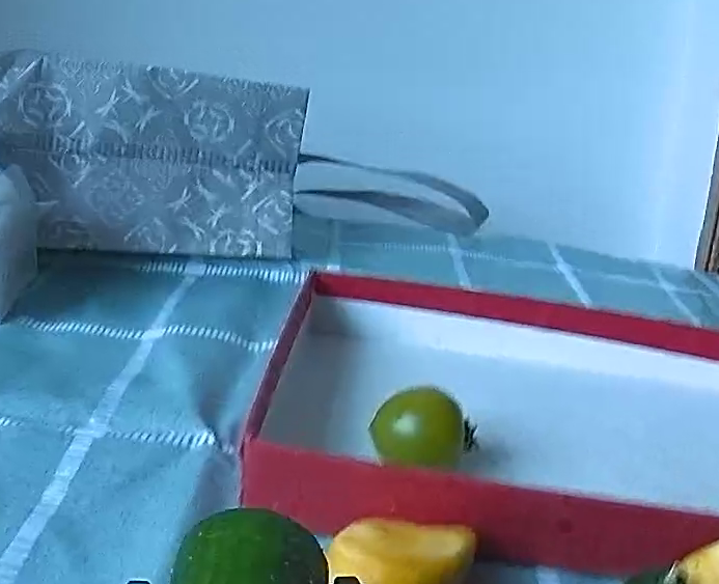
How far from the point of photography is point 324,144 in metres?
0.795

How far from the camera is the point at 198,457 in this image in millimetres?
286

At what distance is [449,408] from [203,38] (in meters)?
0.593

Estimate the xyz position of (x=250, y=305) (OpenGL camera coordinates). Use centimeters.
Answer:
(-6.2, -0.7, -44.0)

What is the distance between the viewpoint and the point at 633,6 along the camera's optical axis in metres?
0.750

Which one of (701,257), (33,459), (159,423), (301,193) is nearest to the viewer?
(33,459)

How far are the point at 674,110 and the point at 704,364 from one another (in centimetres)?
46.5

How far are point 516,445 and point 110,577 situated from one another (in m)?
0.183

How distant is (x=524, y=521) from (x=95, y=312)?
0.275m

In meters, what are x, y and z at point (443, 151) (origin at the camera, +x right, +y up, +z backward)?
(0.089, 0.146, -0.800)

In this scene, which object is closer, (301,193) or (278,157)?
(278,157)

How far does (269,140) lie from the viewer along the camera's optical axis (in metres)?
0.503

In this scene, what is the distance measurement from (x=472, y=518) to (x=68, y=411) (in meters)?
0.174

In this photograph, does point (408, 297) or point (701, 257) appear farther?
point (701, 257)

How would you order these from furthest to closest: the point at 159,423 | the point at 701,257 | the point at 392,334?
the point at 701,257
the point at 392,334
the point at 159,423

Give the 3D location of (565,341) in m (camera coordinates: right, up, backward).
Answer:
(0.113, -0.025, -0.414)

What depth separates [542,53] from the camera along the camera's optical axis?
768 millimetres

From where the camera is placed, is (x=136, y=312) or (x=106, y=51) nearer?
(x=136, y=312)

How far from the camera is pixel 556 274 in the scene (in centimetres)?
58.4

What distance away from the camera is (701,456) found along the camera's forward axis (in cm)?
34.0

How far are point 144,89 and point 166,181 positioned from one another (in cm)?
6.3

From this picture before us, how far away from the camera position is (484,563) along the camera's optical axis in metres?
0.249

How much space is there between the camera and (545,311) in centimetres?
41.6
